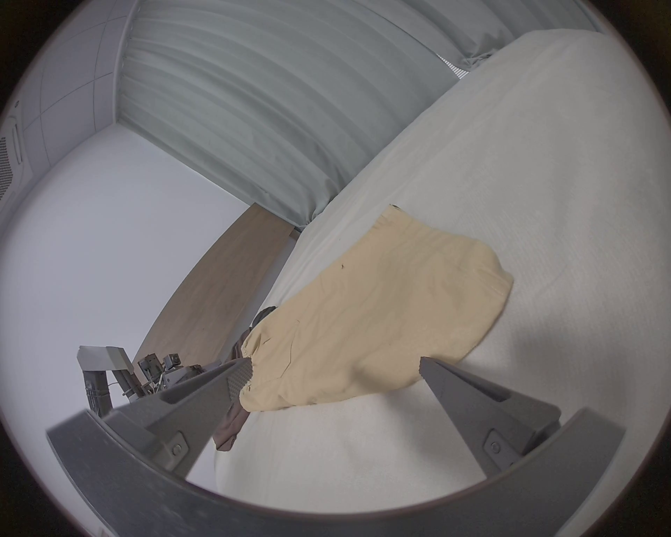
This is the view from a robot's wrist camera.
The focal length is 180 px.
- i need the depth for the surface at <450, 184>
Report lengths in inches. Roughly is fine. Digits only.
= 8
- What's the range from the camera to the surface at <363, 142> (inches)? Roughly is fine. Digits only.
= 35
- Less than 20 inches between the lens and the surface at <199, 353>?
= nope
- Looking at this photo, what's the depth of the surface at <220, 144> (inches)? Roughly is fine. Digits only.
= 40
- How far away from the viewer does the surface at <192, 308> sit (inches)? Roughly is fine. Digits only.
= 33
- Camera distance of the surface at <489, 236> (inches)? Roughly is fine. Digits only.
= 5
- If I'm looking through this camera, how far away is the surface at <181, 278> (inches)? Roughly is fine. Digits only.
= 35
